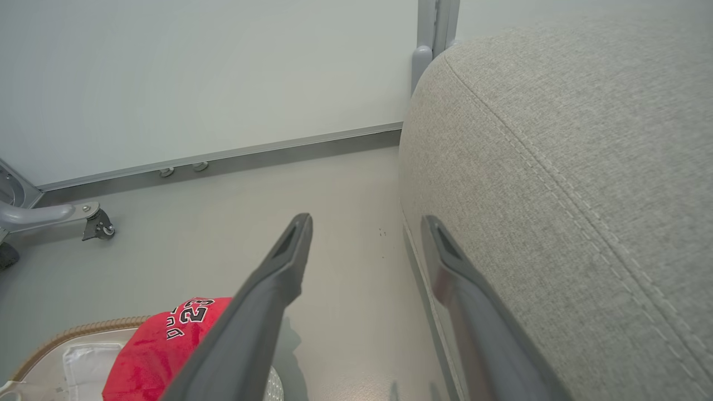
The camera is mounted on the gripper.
Operator: Locate the grey castor leg with one point. (Use "not visible" if it's out of view.)
Robot: (84, 217)
Operator: From this vantage point, how far off is the point at (590, 16), in cm?
Robot: About 23.6 cm.
Operator: Next, the distance between the point at (165, 57) and the point at (615, 19). In cm, please.
Robot: About 63.4 cm.
